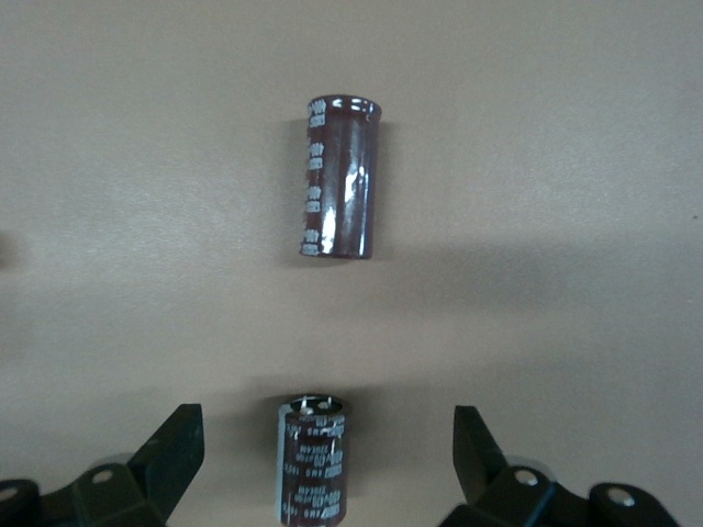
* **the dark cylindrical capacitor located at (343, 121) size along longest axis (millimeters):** 60
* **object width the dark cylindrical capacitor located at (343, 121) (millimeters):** 26
